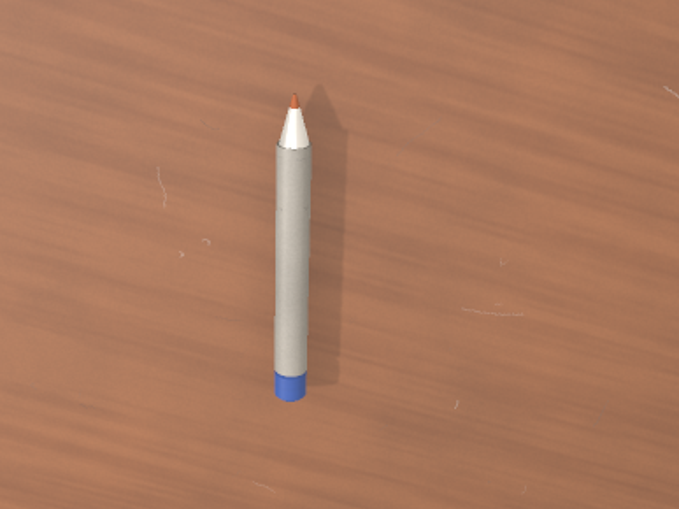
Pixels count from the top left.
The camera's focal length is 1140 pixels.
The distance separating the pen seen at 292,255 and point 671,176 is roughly 10.1 centimeters.
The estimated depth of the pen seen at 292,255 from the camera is 30.0 centimeters.
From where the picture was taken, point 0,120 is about 28.8 centimeters away.
